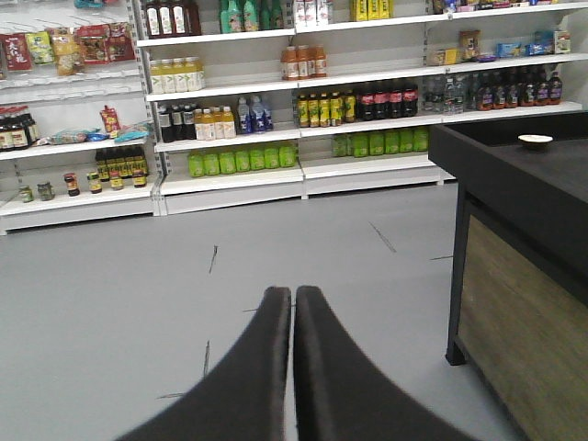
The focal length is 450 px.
Input: what depth is pixel (19, 66) at
Output: 2.80 meters.
Input: How far would I have to move to get from pixel (421, 50) to pixel (338, 108) in a straight line?
Output: 0.74 meters.
Input: What is the distance between the camera and pixel (252, 113)?
Output: 2.84 meters.
Input: What's the range from the camera to pixel (189, 118)?
Output: 2.82 meters.
Input: 2 meters — is pixel (421, 50) closer than that to the camera?
Output: No.
Input: whats closer to the camera pixel (338, 108) or pixel (110, 350)
Output: Pixel (110, 350).
Input: Give me the range from the camera to pixel (109, 226).
Output: 2.74 meters.
